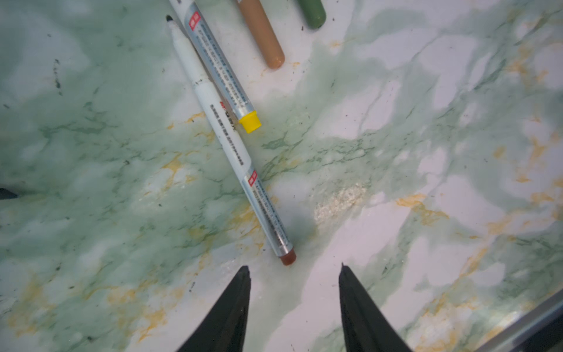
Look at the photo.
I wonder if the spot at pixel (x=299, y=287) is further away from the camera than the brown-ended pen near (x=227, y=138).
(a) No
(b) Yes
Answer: (b) Yes
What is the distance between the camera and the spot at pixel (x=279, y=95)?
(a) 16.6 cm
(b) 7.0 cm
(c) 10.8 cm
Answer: (c) 10.8 cm
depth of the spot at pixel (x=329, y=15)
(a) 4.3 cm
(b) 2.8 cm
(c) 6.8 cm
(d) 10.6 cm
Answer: (d) 10.6 cm
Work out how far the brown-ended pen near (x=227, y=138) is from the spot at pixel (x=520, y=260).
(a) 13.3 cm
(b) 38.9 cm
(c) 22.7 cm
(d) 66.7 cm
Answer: (c) 22.7 cm
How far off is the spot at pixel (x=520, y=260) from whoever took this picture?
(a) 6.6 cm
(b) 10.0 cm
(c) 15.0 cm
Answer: (c) 15.0 cm
